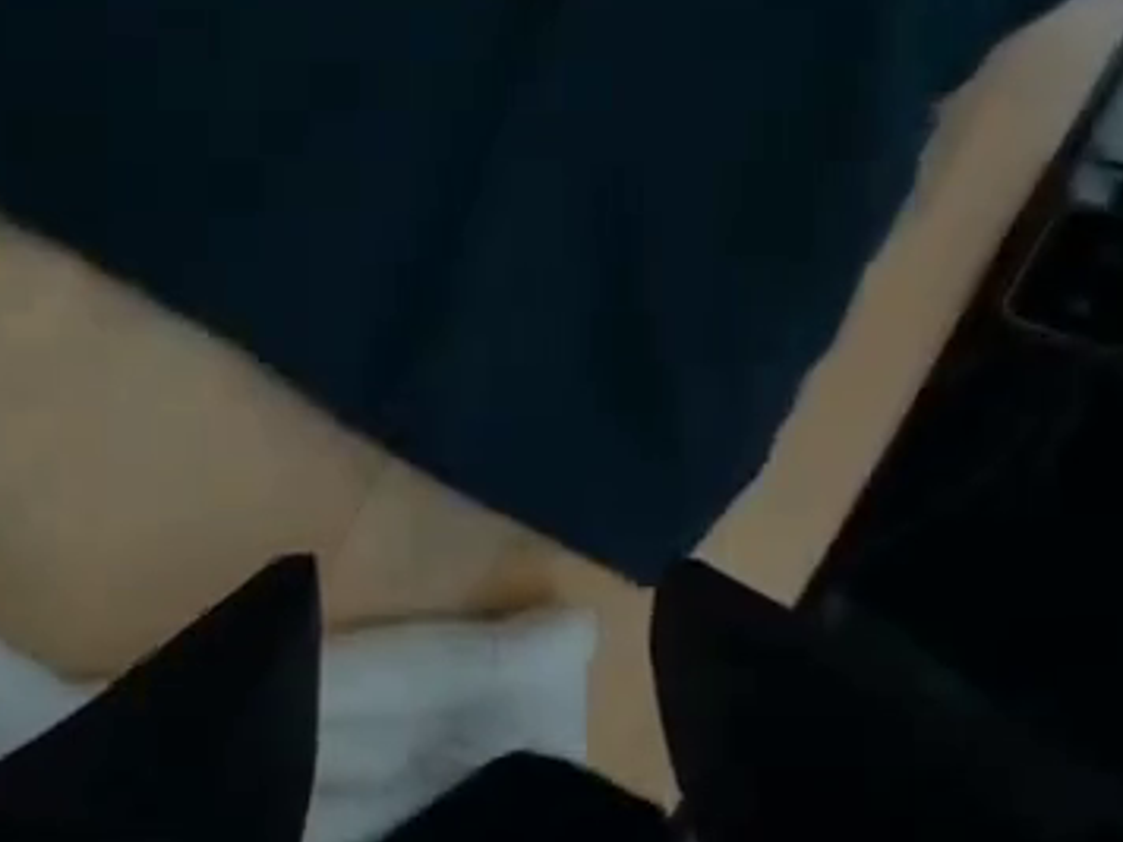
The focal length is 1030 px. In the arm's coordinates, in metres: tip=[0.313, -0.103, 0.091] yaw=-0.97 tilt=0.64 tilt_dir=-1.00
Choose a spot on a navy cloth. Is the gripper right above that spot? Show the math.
Navy cloth: pixel (468, 115)
Where the gripper would land: (166, 397)
Gap right in the picture: about 0.062 m
Gap up in the picture: about 0.045 m
Picture right, in the arm's axes = (cos(yaw), sin(yaw)) = (cos(-0.97), sin(-0.97)) = (0.565, -0.825)
Picture up, in the arm's axes = (-sin(yaw), cos(yaw)) = (0.825, 0.565)
Move = gap right * picture right + gap up * picture up = 0.062 * (0.565, -0.825) + 0.045 * (0.825, 0.565) = (0.072, -0.026) m
New position = tip + move = (0.313, -0.103) + (0.072, -0.026) = (0.385, -0.129) m
Length of the move = sqrt(0.072^2 + (-0.026)^2) = 0.077 m
Lined up (within 0.02 m)? 0.077 >= 0.02, so no
